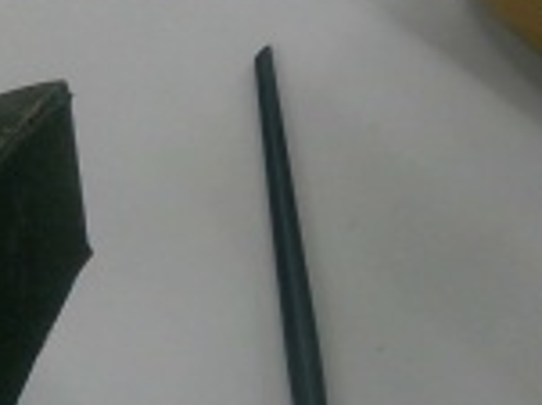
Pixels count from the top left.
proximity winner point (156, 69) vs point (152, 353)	point (152, 353)
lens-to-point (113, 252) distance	20.5 cm
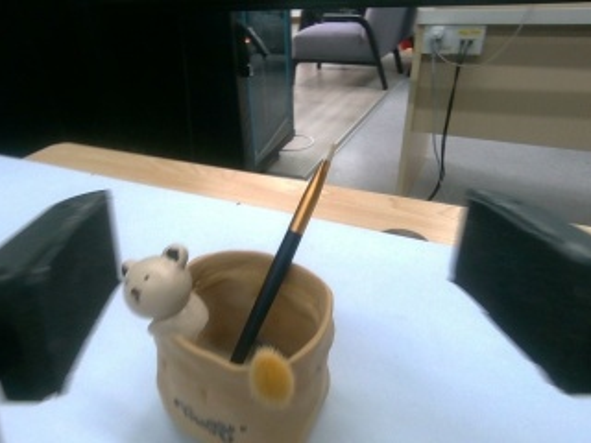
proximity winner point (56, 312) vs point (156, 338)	point (56, 312)
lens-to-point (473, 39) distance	125.1 cm
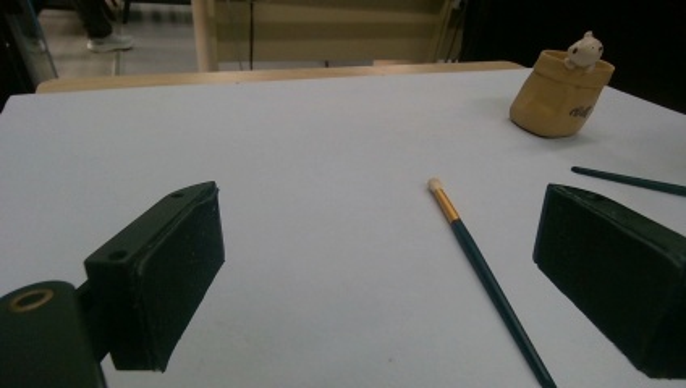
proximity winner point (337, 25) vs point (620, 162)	point (620, 162)
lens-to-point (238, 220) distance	21.7 cm
